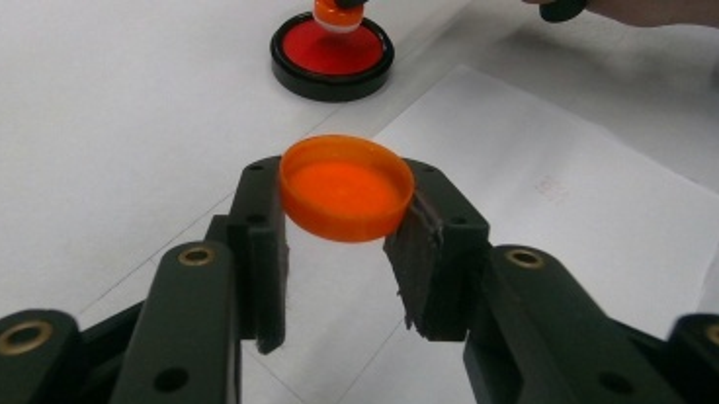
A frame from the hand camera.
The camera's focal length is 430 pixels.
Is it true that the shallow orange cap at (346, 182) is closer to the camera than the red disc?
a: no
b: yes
b
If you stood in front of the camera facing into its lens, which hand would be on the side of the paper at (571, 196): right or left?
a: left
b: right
a
